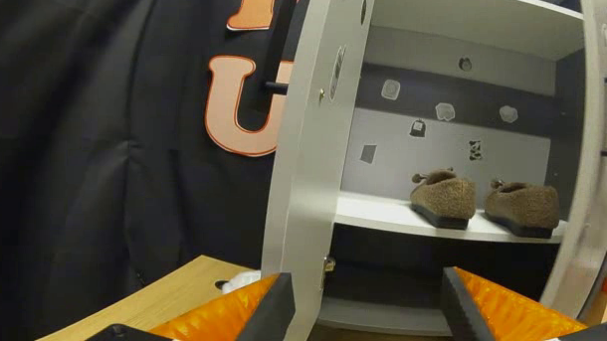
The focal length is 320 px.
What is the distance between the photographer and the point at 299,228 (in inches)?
9.91

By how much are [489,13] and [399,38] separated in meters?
0.233

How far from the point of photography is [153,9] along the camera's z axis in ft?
2.740

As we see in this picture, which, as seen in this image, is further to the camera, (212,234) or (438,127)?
(212,234)

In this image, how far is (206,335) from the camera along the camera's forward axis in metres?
0.095

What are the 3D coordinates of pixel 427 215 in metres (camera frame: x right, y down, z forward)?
(0.190, 0.084, 0.467)

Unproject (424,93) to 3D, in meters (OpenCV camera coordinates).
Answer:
(0.266, -0.192, 0.650)

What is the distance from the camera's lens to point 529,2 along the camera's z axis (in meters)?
0.351

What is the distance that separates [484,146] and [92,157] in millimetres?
1029

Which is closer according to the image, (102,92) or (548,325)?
(548,325)

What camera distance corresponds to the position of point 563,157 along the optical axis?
0.530m

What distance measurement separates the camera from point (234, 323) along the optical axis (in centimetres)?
10.5

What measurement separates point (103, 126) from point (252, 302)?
88.3 cm

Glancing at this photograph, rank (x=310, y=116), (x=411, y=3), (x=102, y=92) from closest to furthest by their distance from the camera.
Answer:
1. (x=310, y=116)
2. (x=411, y=3)
3. (x=102, y=92)

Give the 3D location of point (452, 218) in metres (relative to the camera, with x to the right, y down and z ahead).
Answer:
(0.207, 0.083, 0.414)

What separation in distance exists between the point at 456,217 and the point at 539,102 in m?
0.465

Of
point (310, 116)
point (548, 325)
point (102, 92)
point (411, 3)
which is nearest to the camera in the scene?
point (548, 325)

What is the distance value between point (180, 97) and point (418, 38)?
757 mm

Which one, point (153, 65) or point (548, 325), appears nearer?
point (548, 325)

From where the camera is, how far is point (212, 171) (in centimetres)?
98.7

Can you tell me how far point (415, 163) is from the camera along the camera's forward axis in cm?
68.3

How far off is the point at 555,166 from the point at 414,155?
346mm

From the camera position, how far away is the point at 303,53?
20.3cm
